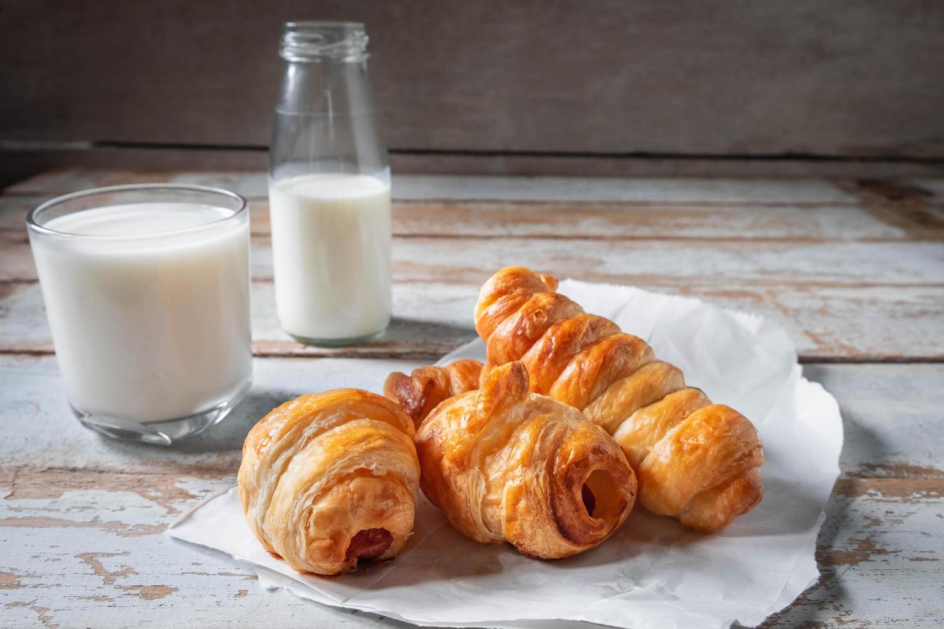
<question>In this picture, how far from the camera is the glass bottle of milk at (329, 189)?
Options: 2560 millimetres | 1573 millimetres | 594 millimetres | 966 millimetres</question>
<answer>594 millimetres</answer>
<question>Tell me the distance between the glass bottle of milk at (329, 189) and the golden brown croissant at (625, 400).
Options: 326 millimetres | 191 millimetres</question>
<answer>191 millimetres</answer>
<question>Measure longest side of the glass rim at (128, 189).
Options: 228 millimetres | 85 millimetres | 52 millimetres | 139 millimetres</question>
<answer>85 millimetres</answer>
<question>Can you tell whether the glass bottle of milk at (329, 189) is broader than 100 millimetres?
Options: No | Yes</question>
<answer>No</answer>
